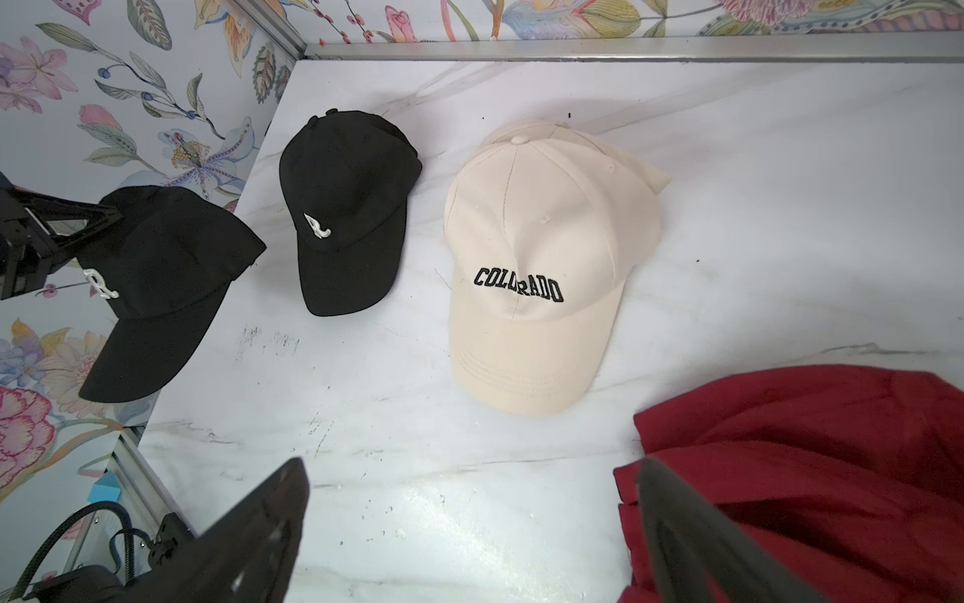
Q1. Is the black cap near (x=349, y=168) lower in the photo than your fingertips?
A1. No

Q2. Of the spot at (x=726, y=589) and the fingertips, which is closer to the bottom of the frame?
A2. The spot at (x=726, y=589)

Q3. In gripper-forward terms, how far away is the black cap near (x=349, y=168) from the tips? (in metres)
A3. 0.321 m

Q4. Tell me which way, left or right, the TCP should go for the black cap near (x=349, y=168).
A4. Left

